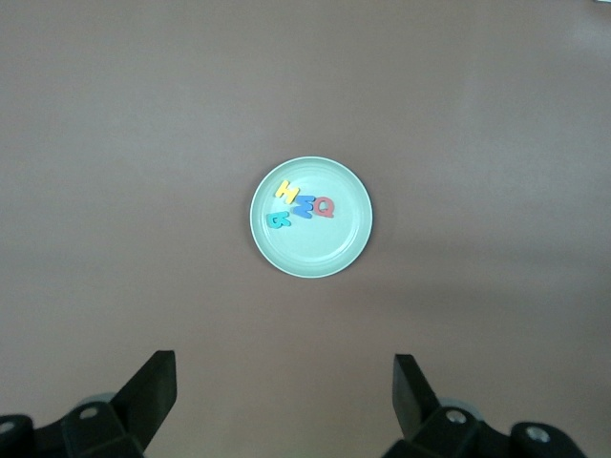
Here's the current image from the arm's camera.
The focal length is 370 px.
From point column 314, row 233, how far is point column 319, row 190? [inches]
2.9 inches.
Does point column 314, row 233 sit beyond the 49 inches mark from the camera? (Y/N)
N.
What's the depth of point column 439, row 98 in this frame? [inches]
23.9 inches.
